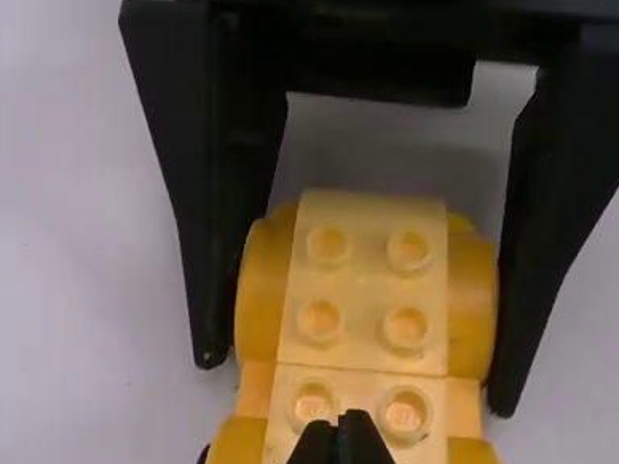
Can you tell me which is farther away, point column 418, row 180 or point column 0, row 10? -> Point column 0, row 10.
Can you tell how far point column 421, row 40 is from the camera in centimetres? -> ~12.4 centimetres.
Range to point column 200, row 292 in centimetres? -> ~13.5 centimetres.
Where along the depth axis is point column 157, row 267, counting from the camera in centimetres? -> ~17.1 centimetres.
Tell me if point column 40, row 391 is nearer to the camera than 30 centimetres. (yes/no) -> Yes.
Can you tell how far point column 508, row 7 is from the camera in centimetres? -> ~10.5 centimetres.
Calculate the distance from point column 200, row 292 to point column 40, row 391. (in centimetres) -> ~5.4 centimetres.
